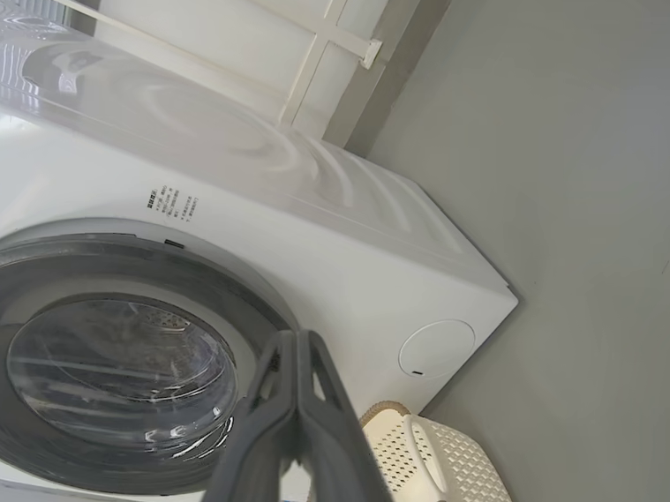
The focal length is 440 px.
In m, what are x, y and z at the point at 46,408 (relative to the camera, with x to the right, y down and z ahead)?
(-0.380, 0.208, 0.516)

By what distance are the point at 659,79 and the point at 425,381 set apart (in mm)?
446

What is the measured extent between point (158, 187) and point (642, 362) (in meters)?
0.484

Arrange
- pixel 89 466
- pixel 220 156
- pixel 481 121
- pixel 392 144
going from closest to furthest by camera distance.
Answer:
pixel 220 156 < pixel 89 466 < pixel 481 121 < pixel 392 144

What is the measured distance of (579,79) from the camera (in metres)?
0.621

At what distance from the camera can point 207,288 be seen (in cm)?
40.4

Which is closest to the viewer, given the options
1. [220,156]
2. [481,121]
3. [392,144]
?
[220,156]

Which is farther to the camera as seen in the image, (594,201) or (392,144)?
(392,144)

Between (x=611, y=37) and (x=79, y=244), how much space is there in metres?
0.676

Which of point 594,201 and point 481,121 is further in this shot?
point 481,121

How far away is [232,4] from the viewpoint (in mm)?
1026

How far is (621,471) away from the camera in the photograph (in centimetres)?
41.4

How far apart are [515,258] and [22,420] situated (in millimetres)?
688

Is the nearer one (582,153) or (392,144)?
(582,153)

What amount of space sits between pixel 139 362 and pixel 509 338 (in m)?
0.482

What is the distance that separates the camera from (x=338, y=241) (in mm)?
458

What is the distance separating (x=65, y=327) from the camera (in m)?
0.479

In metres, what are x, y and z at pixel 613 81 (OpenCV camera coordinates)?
(0.337, -0.205, 0.571)

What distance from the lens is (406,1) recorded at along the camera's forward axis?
105.3 cm

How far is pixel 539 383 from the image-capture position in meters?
0.522

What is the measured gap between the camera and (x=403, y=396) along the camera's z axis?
625mm

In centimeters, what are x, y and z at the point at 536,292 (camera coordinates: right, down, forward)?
(24.9, 5.3, 57.0)

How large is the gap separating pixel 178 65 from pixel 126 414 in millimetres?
849
